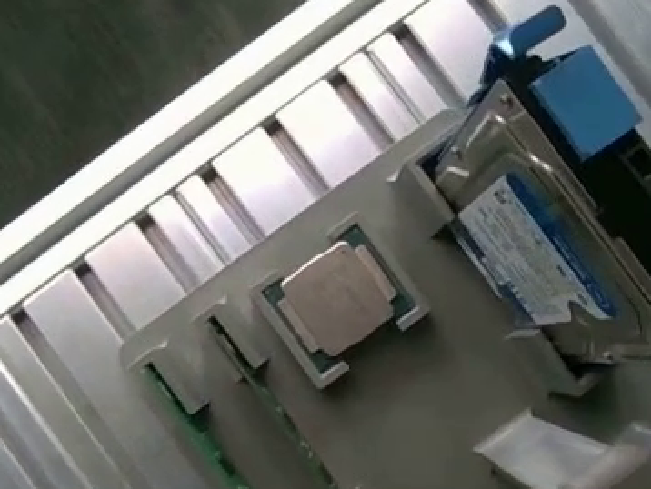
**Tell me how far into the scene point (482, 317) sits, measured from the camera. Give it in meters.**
0.347 m.

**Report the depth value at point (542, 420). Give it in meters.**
Maybe 0.321 m.

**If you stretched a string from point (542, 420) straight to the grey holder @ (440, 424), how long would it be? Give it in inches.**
Close to 1.9 in.

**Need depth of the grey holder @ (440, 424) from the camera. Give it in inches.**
I'd say 13.4 in.

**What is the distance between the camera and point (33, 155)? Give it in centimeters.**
122.7 cm.

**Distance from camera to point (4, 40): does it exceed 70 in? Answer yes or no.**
no

